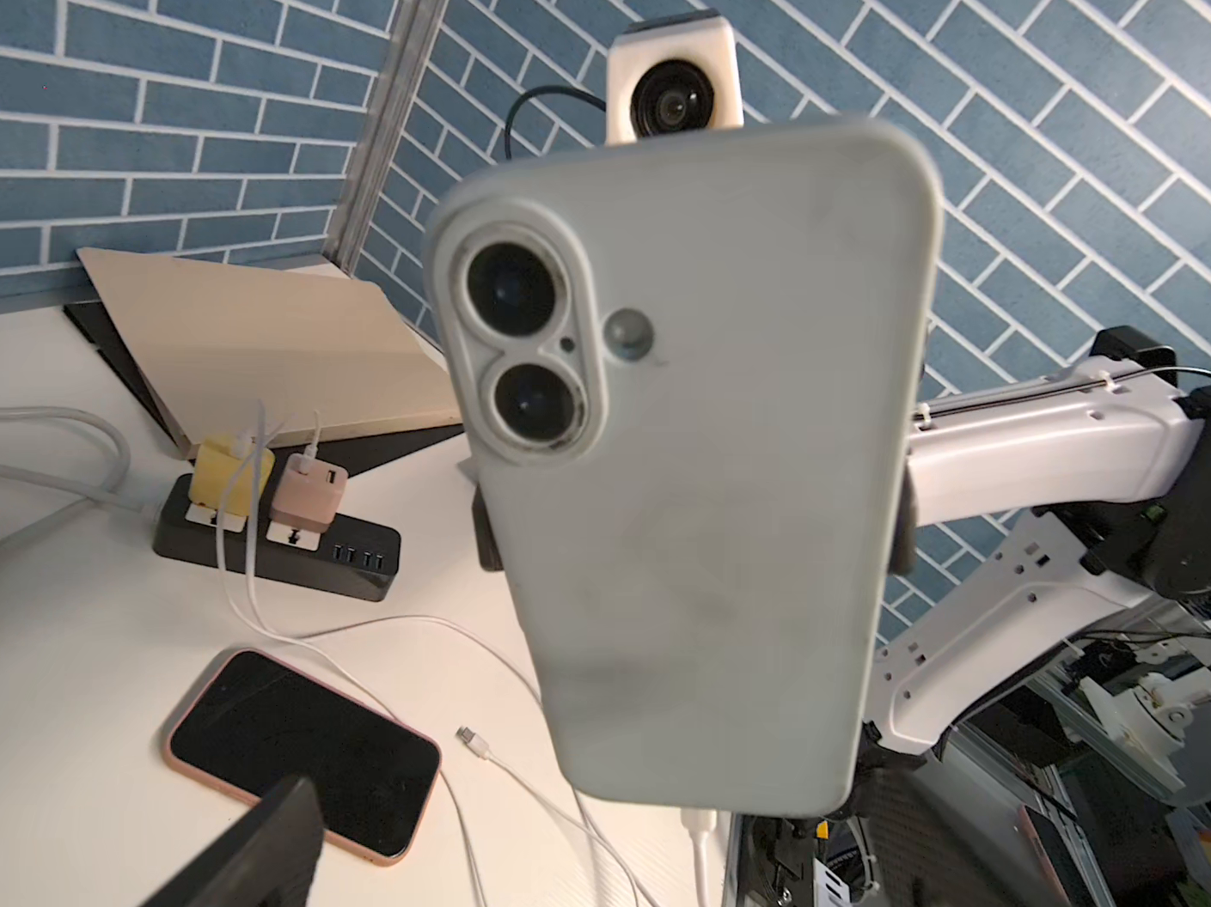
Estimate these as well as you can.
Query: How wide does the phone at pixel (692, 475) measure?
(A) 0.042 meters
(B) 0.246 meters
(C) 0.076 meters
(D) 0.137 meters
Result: (C)
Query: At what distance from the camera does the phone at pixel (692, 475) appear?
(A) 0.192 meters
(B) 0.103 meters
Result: (B)
